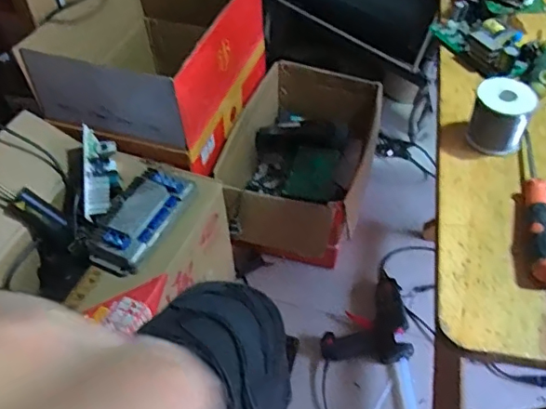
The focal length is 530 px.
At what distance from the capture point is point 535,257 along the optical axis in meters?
0.397

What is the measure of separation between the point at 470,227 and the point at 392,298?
1.746ft

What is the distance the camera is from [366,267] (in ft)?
3.435

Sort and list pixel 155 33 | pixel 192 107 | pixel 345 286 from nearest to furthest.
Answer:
pixel 192 107 < pixel 345 286 < pixel 155 33

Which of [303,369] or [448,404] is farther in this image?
[303,369]

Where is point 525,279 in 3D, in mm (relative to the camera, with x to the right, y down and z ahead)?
(193, 57, 398)

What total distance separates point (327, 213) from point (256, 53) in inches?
15.14

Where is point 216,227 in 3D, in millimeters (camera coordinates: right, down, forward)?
(-90, 36, 858)

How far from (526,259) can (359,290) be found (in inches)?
25.82

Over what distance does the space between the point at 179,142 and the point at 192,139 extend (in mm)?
21

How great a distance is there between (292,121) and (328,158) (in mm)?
110

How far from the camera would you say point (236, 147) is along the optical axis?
1.096m

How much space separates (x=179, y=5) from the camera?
1.134 m

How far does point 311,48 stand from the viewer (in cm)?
132.9

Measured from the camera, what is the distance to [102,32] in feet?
3.360

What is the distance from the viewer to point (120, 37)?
1.105 m

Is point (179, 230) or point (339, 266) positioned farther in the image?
point (339, 266)

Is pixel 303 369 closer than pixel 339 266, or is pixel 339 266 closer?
pixel 303 369

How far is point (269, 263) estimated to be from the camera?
102.8cm

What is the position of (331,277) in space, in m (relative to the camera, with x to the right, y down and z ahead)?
(0.118, 0.147, 1.072)

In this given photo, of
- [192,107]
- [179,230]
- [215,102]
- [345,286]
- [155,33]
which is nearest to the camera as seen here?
[179,230]

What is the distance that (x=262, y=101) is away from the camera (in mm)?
1145

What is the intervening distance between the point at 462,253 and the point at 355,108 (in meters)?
0.781
